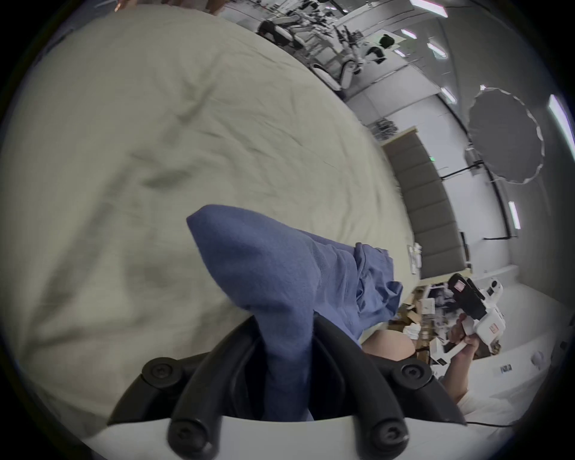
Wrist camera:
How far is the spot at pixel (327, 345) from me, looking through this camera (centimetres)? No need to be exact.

~7 cm

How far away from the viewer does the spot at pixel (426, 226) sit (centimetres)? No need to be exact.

~91 cm

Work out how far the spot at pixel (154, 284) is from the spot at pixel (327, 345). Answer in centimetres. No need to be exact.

~13 cm

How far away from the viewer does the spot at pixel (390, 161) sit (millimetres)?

~1161 mm

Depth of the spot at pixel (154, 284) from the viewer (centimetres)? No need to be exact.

~10 cm

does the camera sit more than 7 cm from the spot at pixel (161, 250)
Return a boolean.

true

